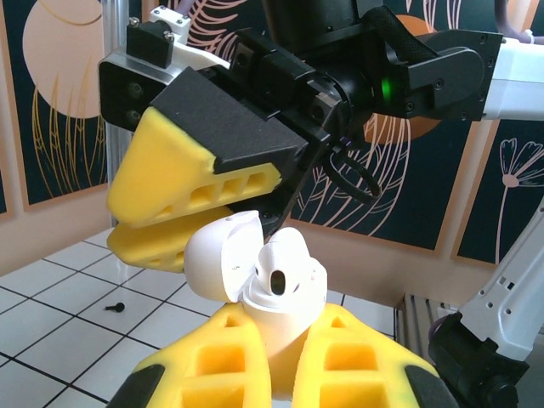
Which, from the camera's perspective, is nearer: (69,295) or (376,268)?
(69,295)

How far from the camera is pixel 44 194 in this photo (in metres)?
0.682

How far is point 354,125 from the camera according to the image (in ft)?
0.709

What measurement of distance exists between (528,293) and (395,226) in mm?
361

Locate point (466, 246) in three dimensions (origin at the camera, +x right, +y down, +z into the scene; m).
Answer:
(0.388, 0.081, 0.661)

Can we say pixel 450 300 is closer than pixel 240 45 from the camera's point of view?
No

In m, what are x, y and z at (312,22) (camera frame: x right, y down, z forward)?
(0.025, -0.108, 0.196)

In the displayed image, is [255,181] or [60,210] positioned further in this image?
[60,210]

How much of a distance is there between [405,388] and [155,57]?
0.187m

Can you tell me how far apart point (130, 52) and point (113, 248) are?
0.110 meters

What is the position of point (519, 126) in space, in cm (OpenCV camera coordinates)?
(43.4, -13.9, 57.8)

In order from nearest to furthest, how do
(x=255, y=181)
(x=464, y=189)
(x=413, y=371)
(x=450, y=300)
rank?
(x=413, y=371) < (x=255, y=181) < (x=464, y=189) < (x=450, y=300)

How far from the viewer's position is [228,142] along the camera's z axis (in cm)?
11.9

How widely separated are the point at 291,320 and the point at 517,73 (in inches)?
10.28

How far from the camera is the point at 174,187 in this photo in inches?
4.43

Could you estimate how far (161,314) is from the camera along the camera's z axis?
568mm

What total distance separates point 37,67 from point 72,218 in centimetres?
32.1

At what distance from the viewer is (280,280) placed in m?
0.083

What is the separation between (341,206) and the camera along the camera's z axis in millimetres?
721

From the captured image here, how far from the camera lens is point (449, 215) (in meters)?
0.655

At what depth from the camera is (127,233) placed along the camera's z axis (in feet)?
0.457

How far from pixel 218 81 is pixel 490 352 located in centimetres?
37.8

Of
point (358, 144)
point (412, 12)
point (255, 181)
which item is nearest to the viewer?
point (255, 181)
